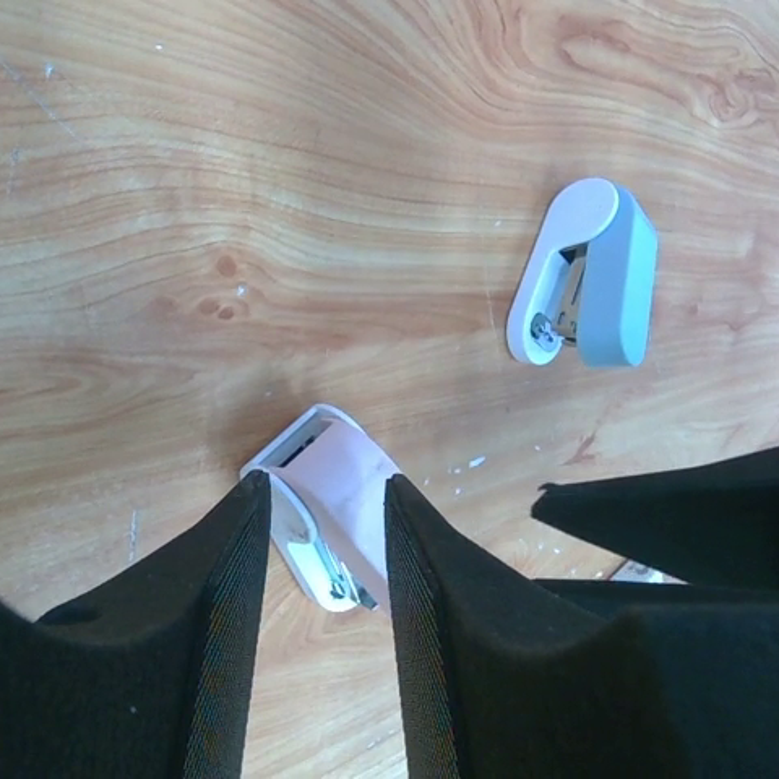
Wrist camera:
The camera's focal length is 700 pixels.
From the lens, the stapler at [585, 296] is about 9 inches away.
